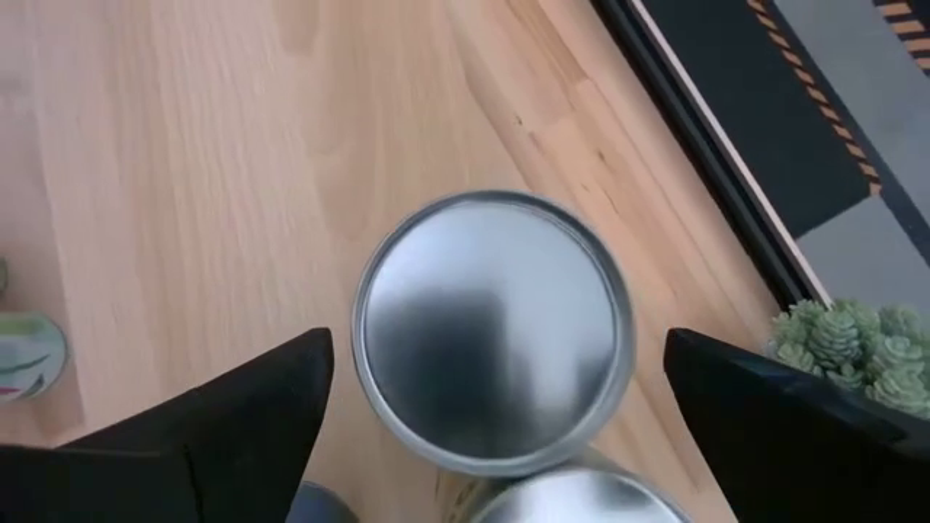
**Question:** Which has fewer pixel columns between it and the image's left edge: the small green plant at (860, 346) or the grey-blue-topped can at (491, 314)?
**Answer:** the grey-blue-topped can

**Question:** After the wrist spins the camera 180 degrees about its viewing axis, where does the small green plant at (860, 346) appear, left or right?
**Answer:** left

